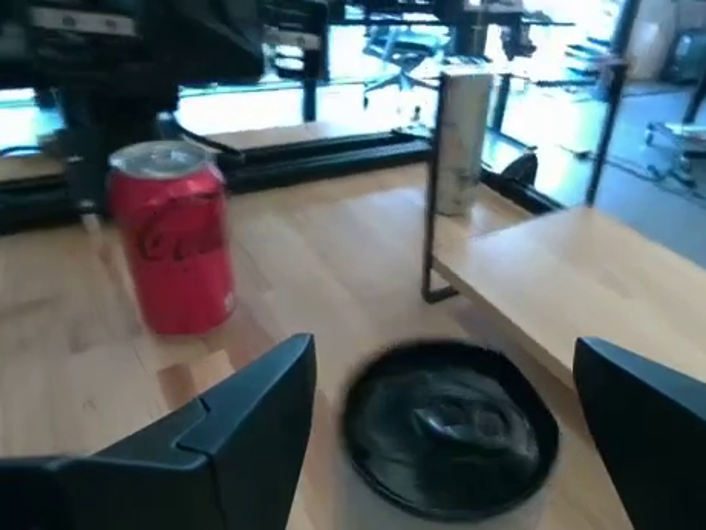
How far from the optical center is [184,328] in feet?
1.174

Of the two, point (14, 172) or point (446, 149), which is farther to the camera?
point (14, 172)

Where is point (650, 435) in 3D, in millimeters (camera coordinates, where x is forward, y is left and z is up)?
(73, -47, -27)

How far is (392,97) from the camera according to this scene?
3.642 m

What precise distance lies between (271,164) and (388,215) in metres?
0.155

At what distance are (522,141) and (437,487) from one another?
3.484 meters

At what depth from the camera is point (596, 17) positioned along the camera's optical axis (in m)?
4.340

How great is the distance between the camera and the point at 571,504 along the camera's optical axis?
10.21 inches

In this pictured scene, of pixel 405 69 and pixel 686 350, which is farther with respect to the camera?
pixel 405 69

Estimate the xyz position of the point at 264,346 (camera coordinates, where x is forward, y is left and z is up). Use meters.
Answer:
(0.361, 0.061, -0.058)

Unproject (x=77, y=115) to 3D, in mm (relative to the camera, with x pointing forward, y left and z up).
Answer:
(468, 241, 132)

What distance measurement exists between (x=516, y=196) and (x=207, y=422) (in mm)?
552

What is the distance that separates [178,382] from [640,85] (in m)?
5.602

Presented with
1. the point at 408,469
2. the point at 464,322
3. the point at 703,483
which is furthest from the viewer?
the point at 464,322

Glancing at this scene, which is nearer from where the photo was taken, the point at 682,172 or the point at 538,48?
the point at 682,172

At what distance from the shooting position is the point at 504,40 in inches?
128.58

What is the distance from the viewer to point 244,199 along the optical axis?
546 millimetres

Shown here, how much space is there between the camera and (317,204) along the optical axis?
0.543m

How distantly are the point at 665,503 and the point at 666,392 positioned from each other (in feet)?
0.055

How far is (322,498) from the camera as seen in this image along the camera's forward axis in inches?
10.41

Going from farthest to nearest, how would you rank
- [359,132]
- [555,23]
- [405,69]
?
[405,69] → [555,23] → [359,132]

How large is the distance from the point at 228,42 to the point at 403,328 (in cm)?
22.4

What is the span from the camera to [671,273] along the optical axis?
36.9 cm
